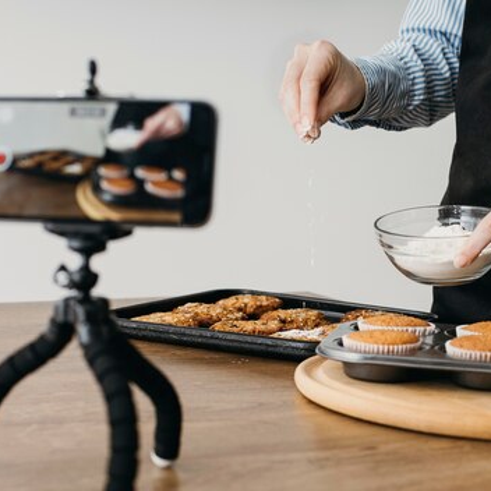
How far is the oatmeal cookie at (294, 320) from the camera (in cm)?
135.2
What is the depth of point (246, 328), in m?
1.255
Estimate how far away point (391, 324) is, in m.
1.052
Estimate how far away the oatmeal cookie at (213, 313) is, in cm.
135.8
